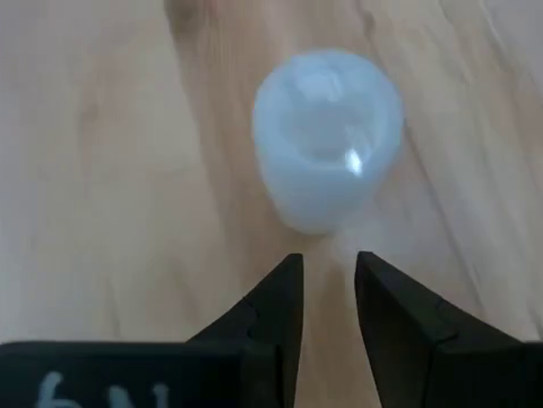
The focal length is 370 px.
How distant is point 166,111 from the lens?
0.147 meters

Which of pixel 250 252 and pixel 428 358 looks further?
pixel 250 252

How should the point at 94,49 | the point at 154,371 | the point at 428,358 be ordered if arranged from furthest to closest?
the point at 94,49
the point at 428,358
the point at 154,371

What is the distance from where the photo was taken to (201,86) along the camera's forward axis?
0.148 metres

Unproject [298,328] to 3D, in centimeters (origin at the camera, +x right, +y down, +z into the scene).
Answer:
(0.7, 3.0, 8.9)

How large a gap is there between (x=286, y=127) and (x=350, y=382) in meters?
0.092

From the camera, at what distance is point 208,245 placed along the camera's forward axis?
134 mm

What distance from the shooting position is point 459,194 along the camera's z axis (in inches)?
5.19

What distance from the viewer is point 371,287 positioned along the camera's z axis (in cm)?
8.5

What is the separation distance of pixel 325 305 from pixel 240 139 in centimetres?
6.9

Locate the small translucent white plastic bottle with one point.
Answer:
(325, 136)

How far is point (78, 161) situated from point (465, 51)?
15.8cm

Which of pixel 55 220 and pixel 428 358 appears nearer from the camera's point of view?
pixel 428 358

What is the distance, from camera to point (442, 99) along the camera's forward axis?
140 millimetres

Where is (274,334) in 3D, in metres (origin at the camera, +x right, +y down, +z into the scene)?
(0.001, 0.022, 0.062)

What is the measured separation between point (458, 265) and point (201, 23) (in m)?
0.138

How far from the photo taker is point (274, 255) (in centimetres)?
13.2

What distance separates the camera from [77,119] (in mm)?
149
